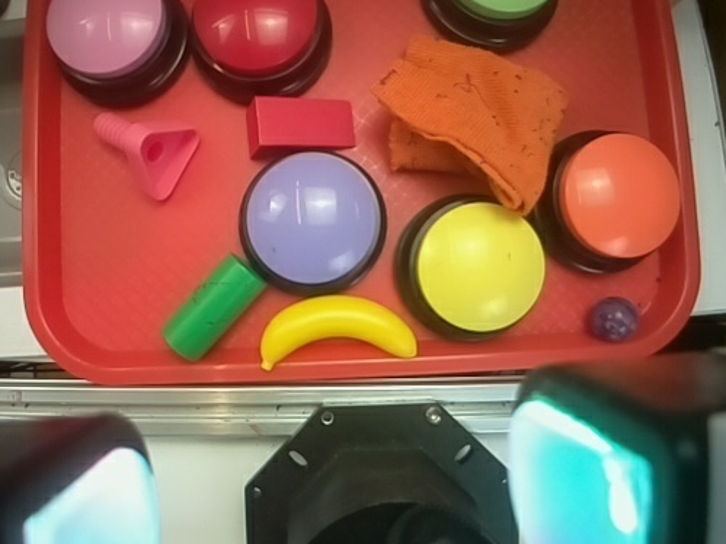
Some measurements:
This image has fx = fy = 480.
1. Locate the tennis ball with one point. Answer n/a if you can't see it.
n/a
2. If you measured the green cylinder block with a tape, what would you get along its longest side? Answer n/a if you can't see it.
6.1 centimetres
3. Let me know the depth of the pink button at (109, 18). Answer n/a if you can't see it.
26.2 centimetres
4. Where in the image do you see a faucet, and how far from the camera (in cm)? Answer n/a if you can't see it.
n/a
